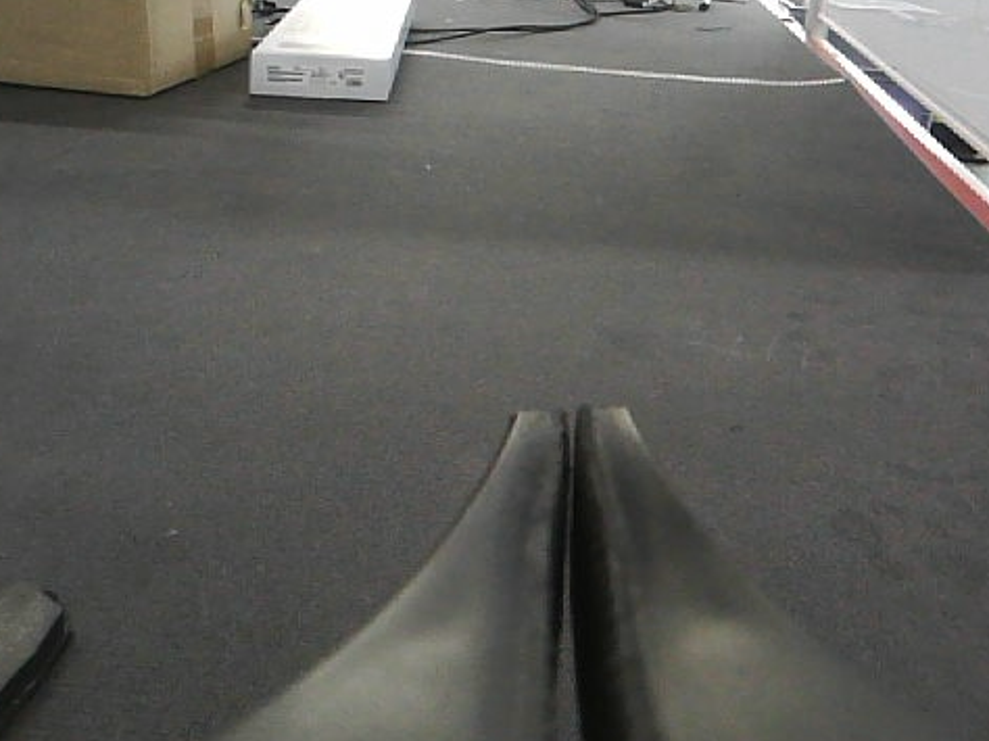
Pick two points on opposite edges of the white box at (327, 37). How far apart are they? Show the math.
Actual span ≈ 14.4 cm
Endpoints: (269, 34), (402, 42)
Apparent span = √((402 − 269)² + (42 − 34)²) = 133 px
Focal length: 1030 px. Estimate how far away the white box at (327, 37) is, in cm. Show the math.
Distance = focal length × actual span ÷ apparent span = 1030 × 14.4 ÷ 133 = 111.5 cm
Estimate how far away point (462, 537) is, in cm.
9.3
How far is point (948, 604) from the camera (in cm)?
39.6
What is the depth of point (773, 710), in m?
0.067
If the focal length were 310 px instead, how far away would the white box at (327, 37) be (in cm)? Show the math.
Distance = focal length × actual span ÷ apparent span = 310 × 14.4 ÷ 133 = 33.6 cm
